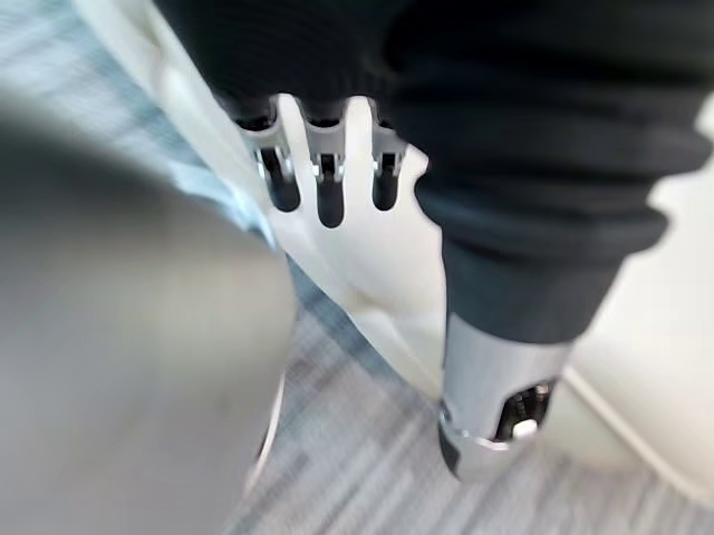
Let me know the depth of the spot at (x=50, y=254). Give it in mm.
72 millimetres
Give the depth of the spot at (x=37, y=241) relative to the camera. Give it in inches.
2.8 inches
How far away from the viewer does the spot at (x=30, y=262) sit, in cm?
6.9 centimetres
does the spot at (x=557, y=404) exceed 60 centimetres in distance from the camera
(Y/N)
N
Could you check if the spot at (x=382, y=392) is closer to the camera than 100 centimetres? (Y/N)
Y
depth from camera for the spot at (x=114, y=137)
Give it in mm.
535 millimetres
